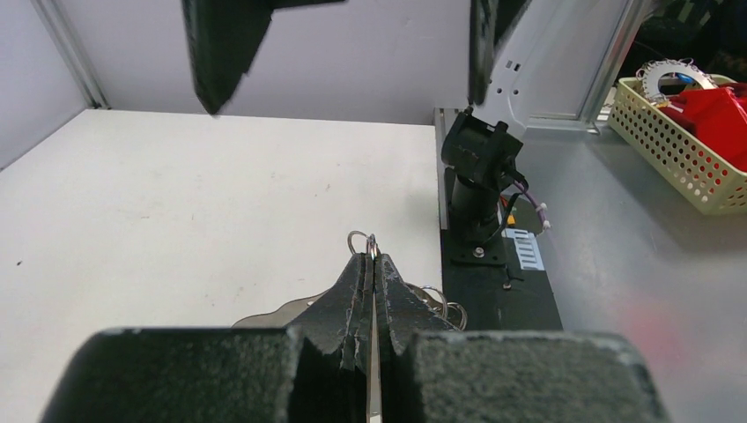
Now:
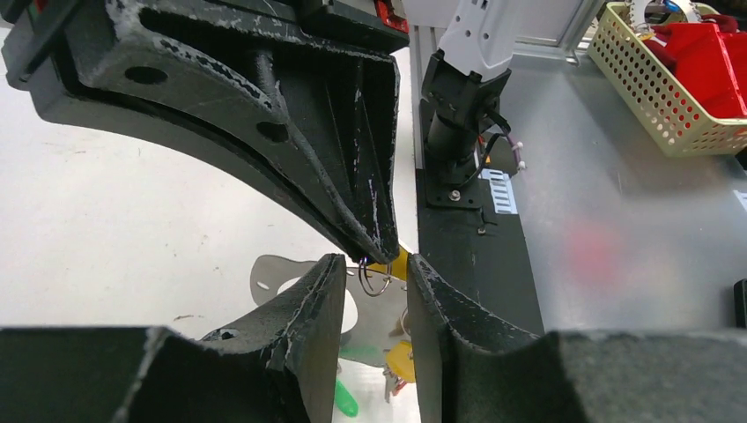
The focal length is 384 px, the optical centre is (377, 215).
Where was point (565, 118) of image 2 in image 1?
[589, 182]
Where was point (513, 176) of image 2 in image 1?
[538, 235]
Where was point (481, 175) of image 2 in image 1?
[505, 234]
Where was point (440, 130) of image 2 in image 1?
[462, 192]
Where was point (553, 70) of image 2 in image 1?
[574, 140]
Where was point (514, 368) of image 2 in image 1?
on the gripper
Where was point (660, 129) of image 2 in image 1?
[691, 188]
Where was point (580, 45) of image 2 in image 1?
[600, 117]
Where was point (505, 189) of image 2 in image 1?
[530, 247]
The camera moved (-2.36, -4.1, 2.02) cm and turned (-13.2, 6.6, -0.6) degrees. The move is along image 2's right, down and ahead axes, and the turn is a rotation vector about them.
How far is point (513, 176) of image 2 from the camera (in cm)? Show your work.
Match in image 1: (538, 235)
Lens distortion: small
Without the rotation = (538, 235) rotated by (13.2, -6.6, 0.6) degrees = (490, 148)
Parallax in y = 148 − 176 = -28 px
Pixels from centre = 148 − 215 = -67 px
Depth = (focal length × move down − pixels from centre × move ahead) ÷ parallax = (384 × (-4.1) − (-67) × 2.02) ÷ (-28) = (-1574.4 − (-135.34)) ÷ (-28) = -1439.06 ÷ (-28) = 51.4 cm
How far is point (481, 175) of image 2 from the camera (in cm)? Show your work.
Match in image 1: (505, 234)
Lens distortion: small
Without the rotation = (505, 234) rotated by (13.2, -6.6, 0.6) degrees = (459, 147)
Parallax in y = 147 − 175 = -28 px
Pixels from centre = 147 − 215 = -68 px
Depth = (focal length × move down − pixels from centre × move ahead) ÷ parallax = (384 × (-4.1) − (-68) × 2.02) ÷ (-28) = (-1574.4 − (-137.36)) ÷ (-28) = -1437.04 ÷ (-28) = 51.3 cm
